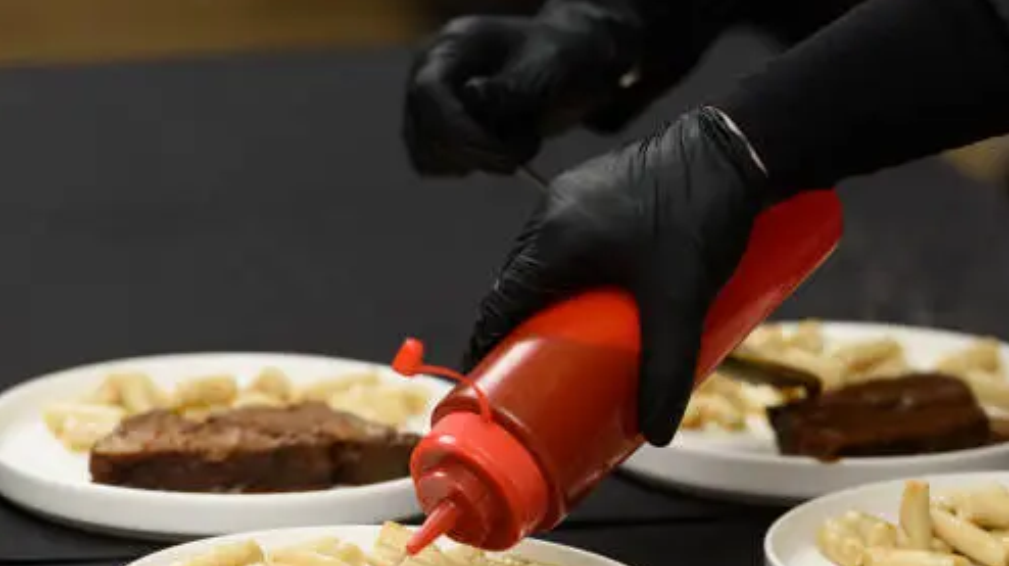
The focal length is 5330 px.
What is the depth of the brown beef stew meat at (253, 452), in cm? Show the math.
Edges: (89, 454), (418, 440)
Actual size: about 15.3 cm
Size in the image = sqrt((418 - 89)^2 + (454 - 440)^2) = 329 px
Distance = focal length * actual size / size in the image = 5330 * 15.3 / 329 = 247.9 cm
